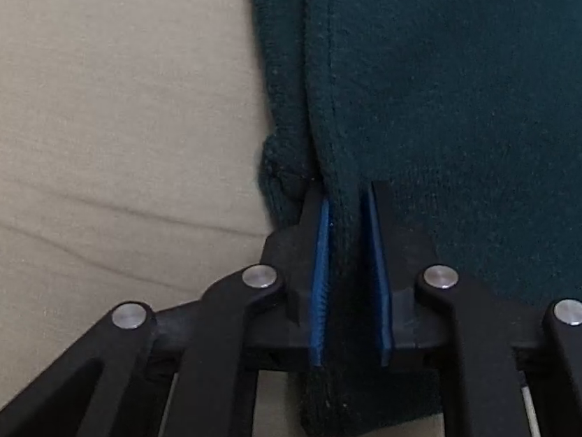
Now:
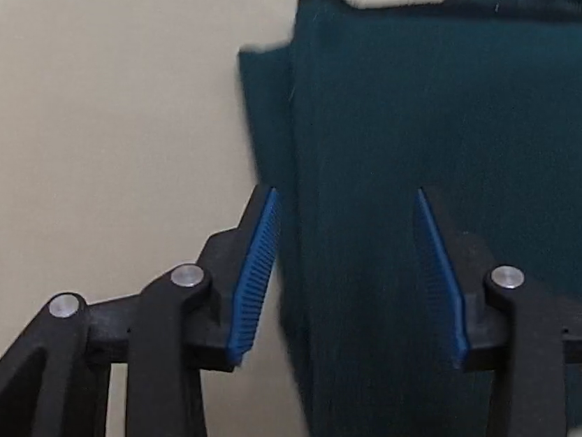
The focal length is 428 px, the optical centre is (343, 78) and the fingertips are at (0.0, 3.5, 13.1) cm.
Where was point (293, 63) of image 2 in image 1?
out of view
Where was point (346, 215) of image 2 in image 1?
[365, 44]
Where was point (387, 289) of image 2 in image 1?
[404, 149]
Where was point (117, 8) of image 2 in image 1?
out of view
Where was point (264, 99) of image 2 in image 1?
out of view
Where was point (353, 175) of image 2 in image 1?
[372, 3]
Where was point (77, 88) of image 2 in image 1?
out of view
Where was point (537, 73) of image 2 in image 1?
out of view
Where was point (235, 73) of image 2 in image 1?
out of view
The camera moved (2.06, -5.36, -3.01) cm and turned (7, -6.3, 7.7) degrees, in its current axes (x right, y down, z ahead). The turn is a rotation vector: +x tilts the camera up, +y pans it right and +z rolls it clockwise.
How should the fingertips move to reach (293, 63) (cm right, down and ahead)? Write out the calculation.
In image 1: out of view, so can't triangulate
Depth by eye ≈ 22.8 cm
Right of the camera = (x - centre x) · depth / focal length = (293 - 343) · 22.8 / 428 = -2.7 cm
Down from the camera = (y - centre y) · depth / focal length = (63 - 78) · 22.8 / 428 = -0.8 cm
From the fingertips = (right, down, depth) - fingertips = (-2.7, -0.8, 22.8) - (0.0, 3.5, 13.1) = (-2.7, -4.3, 9.7) cm
Would the fingertips close on that exact spot? no
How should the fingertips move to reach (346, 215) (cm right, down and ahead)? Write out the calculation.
In image 1: (365, 44)
Lens distortion: small
Without the rotation = (365, 44) rotated by (-7, 6.3, -7.7) degrees = (411, 90)
Shift in y = 90 - 215 = -125 px
Pixels from centre = 90 - 78 = 12 px
Depth = (focal length · move down - pixels from centre · move ahead) / shift = (428 · (-5.36) - 12 · (-3.01)) / (-125) = (-2294.08 - (-36.12)) / (-125) = -2257.96 / (-125) = 18.1 cm
Right of the camera ≈ 0.2 cm
Down from the camera ≈ 5.9 cm
From the fingertips = (right, down, depth) - fingertips = (0.2, 5.9, 18.1) - (0.0, 3.5, 13.1) = (0.2, 2.4, 5.0) cm
Would the fingertips close on that exact spot? no
